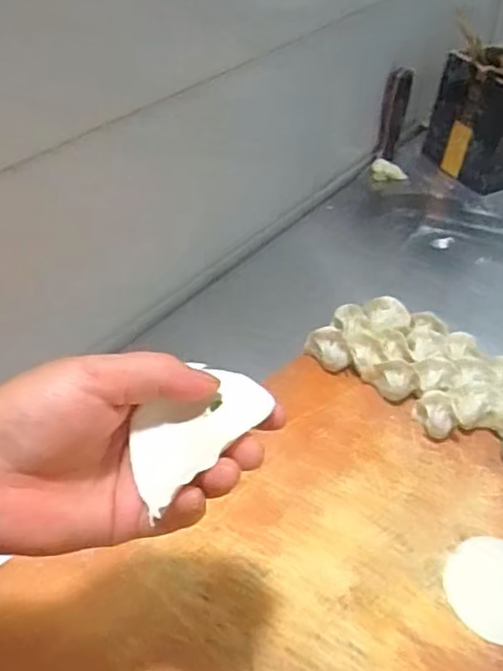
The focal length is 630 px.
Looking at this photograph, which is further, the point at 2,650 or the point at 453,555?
the point at 453,555

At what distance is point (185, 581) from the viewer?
43.5 centimetres

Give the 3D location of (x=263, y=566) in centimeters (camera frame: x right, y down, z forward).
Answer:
(0.9, 16.5, 44.5)

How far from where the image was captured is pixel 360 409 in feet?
1.802

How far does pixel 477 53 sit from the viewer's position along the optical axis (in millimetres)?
759

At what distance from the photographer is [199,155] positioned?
590mm

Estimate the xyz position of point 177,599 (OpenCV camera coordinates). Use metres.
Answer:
(-0.051, 0.180, 0.426)

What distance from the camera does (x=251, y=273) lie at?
70.3 cm

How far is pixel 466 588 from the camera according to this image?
0.440 m

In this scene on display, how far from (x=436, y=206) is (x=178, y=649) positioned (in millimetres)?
619

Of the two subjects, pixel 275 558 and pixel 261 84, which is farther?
pixel 261 84

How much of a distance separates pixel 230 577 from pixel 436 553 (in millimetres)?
154

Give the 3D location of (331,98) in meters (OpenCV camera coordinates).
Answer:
(0.090, -0.265, 0.727)

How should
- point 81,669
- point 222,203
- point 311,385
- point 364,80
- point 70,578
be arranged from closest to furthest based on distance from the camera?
point 81,669, point 70,578, point 311,385, point 222,203, point 364,80

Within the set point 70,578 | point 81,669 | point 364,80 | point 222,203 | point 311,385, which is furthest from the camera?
point 364,80

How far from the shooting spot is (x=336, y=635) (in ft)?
1.357

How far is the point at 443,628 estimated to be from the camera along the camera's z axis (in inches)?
16.57

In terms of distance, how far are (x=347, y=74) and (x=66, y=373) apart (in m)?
0.584

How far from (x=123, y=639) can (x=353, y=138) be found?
632mm

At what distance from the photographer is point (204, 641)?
1.335 feet

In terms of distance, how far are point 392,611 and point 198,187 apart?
40.6 cm

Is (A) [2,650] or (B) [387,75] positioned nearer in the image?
(A) [2,650]

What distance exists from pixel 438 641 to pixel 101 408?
299 millimetres
